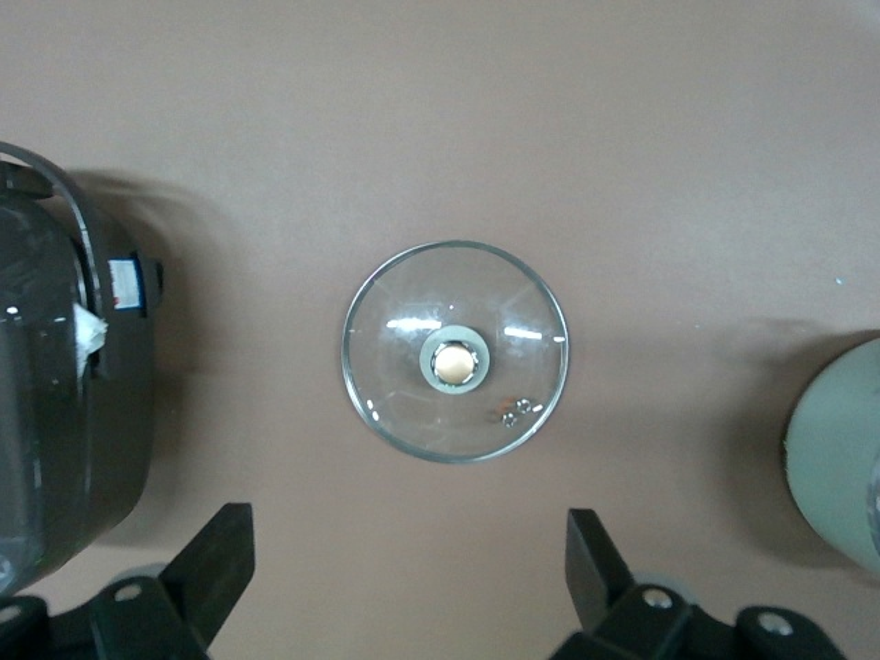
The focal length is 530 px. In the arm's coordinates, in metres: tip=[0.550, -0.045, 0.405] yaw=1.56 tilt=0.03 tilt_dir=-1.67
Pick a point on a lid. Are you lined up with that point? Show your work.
Lid: at (392, 345)
Where the gripper would land: (446, 369)
Gap right in the picture ≈ -0.059 m
Gap up in the picture ≈ 0.017 m
Picture right, in the arm's axes = (cos(yaw), sin(yaw)) = (cos(1.56), sin(1.56)) = (0.011, 1.000)
Picture up, in the arm's axes = (-sin(yaw), cos(yaw)) = (-1.000, 0.011)
Move = gap right × picture right + gap up × picture up = -0.059 × (0.011, 1.000) + 0.017 × (-1.000, 0.011) = (-0.018, -0.059) m
New position = tip + move = (0.550, -0.045) + (-0.018, -0.059) = (0.532, -0.104) m
Distance to move = √((-0.018)² + (-0.059)²) = 0.062 m
Lined up (within 0.02 m)? 0.062 ≥ 0.02, so no
